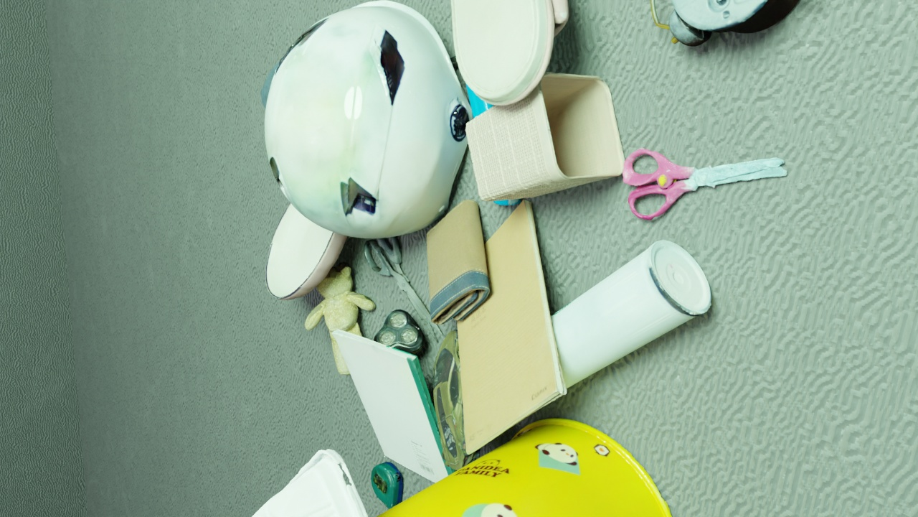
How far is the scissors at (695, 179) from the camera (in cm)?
52.4
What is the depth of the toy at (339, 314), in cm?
91.1
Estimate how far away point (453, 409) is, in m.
0.715
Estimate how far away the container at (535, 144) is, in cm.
59.5
